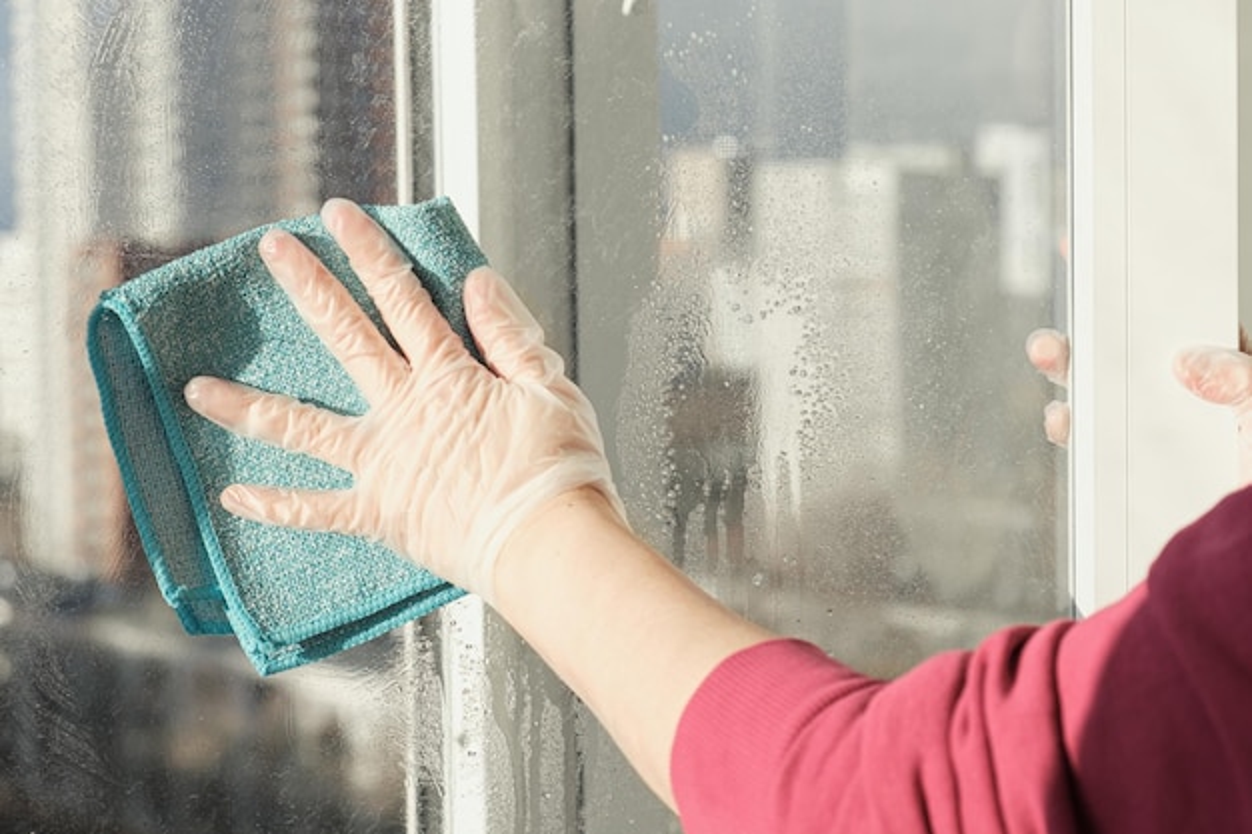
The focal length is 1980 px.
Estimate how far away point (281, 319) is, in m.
0.80
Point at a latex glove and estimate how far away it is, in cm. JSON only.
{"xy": [419, 413], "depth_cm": 78.5}
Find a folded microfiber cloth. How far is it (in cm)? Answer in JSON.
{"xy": [209, 459], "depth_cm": 80.6}
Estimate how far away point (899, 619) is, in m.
0.96
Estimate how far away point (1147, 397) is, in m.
0.91
